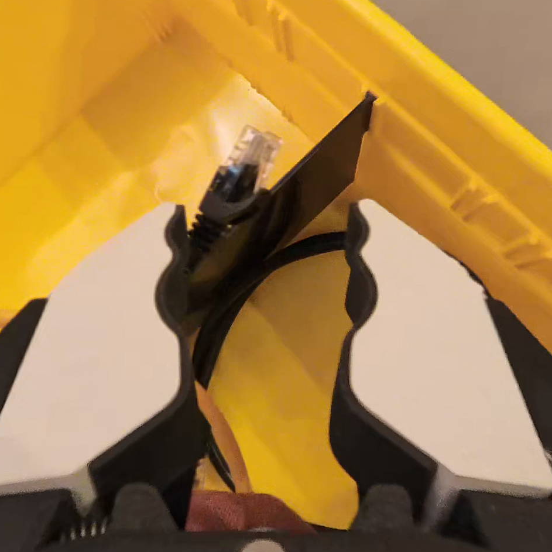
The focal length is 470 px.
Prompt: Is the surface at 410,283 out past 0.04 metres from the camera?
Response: yes

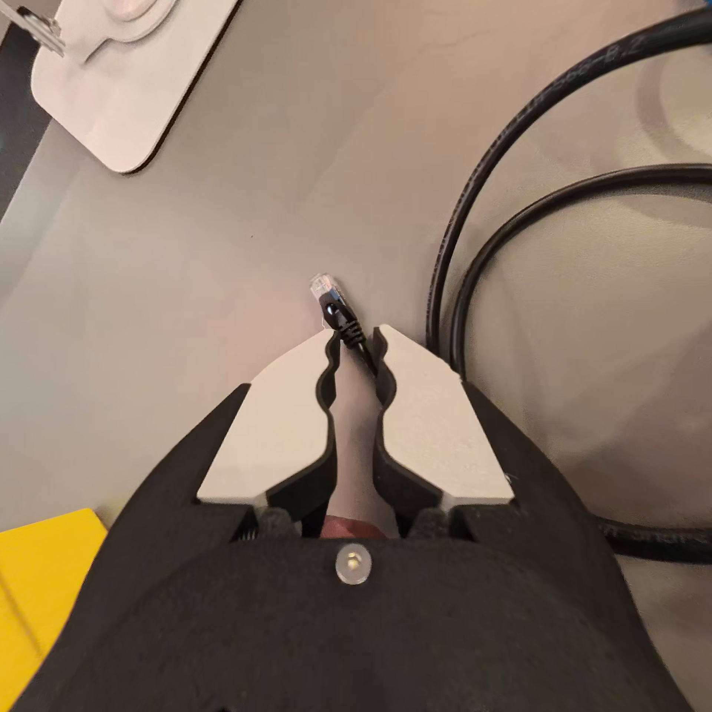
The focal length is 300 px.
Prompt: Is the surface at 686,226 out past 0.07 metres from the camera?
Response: yes

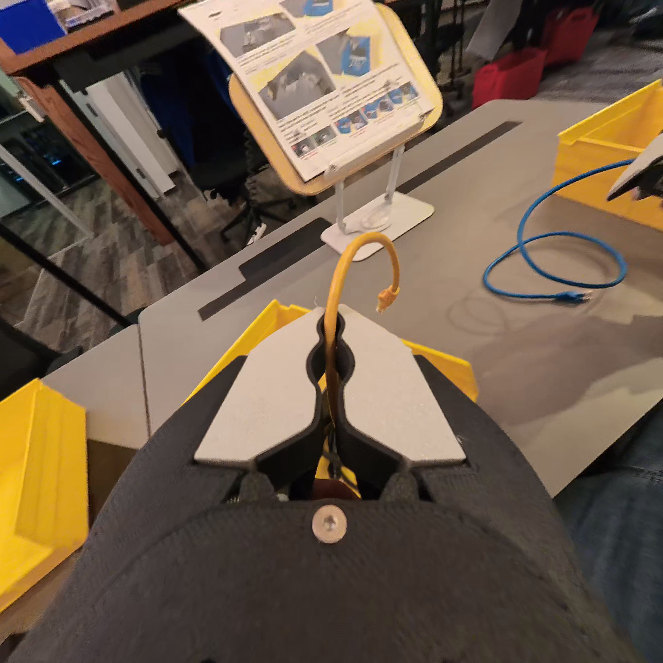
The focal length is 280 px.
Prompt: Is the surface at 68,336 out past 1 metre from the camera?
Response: yes

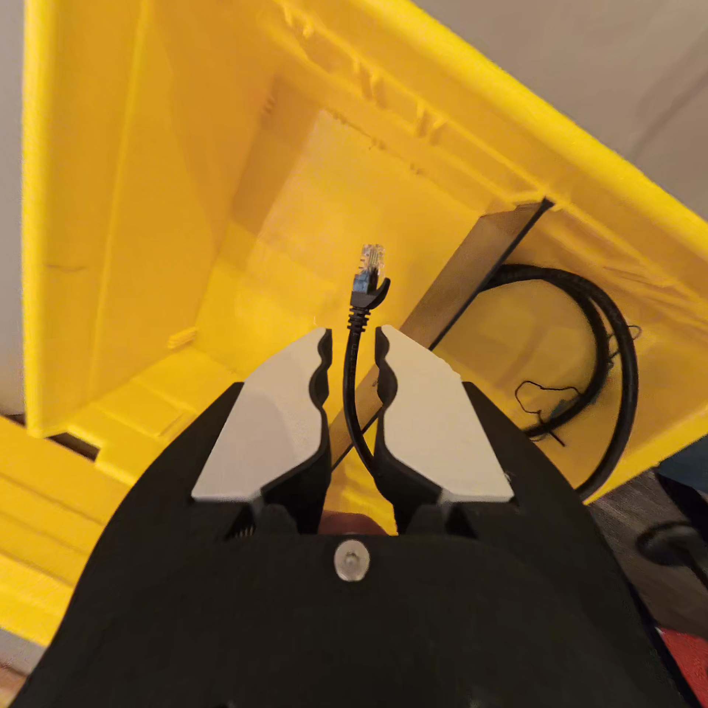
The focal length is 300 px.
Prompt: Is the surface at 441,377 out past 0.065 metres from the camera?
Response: yes

